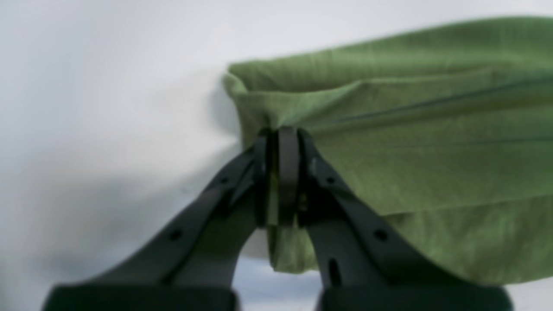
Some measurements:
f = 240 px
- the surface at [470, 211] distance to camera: 13.9 centimeters
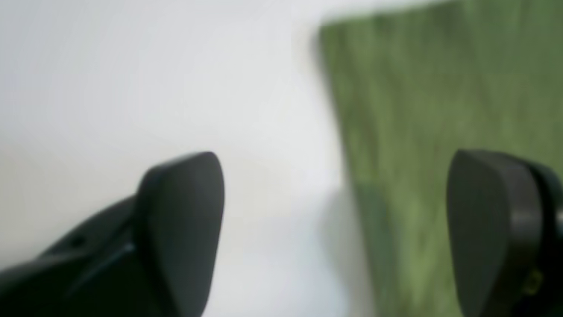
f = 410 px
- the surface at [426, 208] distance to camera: 15.1 centimeters
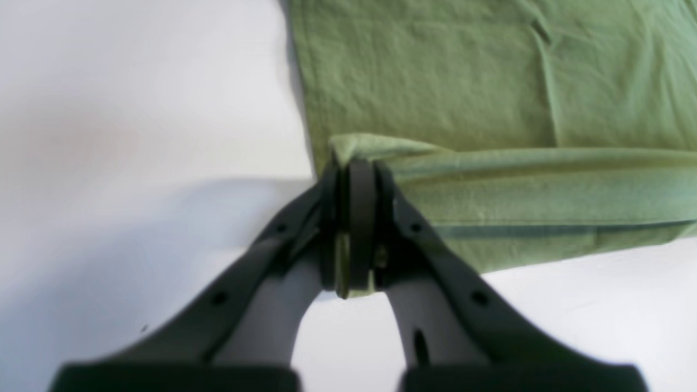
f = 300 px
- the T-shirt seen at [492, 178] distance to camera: 18.1 centimeters
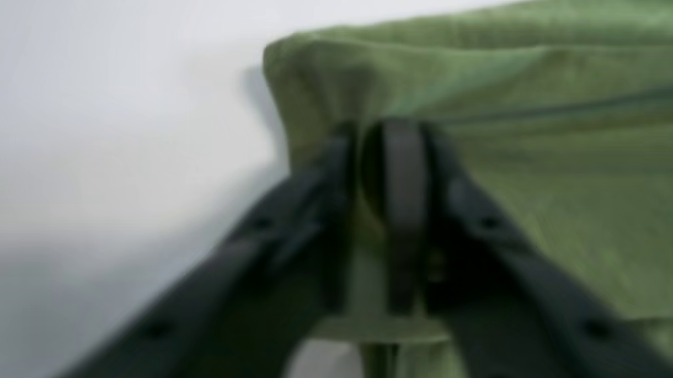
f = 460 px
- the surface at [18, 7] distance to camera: 17.9 centimeters
